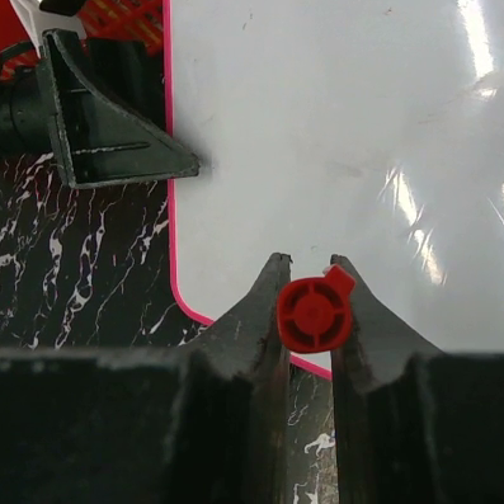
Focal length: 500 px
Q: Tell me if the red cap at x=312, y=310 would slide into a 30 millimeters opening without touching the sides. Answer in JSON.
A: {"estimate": true}
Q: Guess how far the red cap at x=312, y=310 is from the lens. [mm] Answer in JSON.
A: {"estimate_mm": 90}
